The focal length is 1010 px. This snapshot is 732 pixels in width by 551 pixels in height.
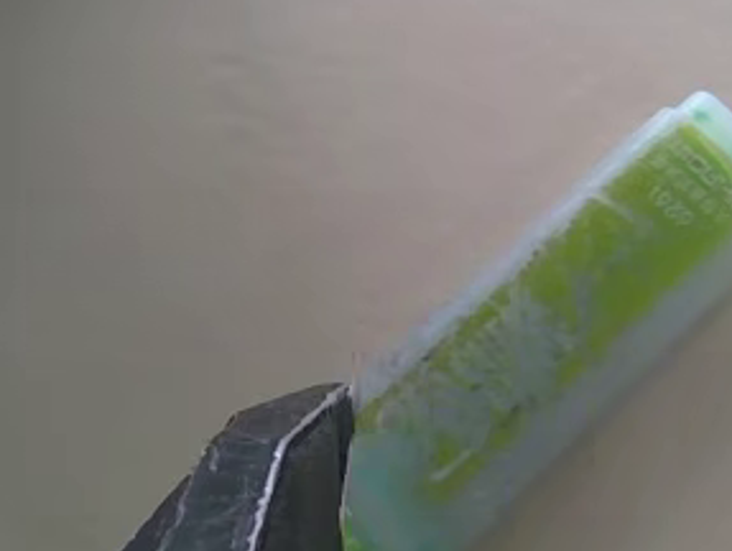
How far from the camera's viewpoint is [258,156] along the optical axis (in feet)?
0.535

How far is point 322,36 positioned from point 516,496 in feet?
0.271

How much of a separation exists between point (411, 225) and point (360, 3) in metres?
0.043

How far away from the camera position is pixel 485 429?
0.142 meters

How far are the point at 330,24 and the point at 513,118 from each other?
1.39 inches

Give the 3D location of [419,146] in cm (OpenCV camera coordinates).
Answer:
(0.9, -2.0, 16.2)

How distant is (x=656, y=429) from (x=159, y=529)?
9.0 cm

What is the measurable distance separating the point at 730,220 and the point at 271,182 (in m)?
0.071

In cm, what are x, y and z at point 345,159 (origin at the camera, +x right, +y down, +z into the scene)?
(-0.3, -1.8, 16.2)

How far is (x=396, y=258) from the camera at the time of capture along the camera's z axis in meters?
0.154

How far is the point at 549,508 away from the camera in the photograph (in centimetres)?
13.7

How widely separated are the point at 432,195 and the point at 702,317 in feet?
0.151

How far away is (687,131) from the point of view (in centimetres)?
15.5

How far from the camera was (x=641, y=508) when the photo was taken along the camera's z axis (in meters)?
0.135

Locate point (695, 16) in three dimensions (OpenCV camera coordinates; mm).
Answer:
(57, -45, 170)

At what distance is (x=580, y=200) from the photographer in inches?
6.01

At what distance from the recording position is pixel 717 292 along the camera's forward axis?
0.490 feet

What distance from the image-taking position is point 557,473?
13.9 centimetres
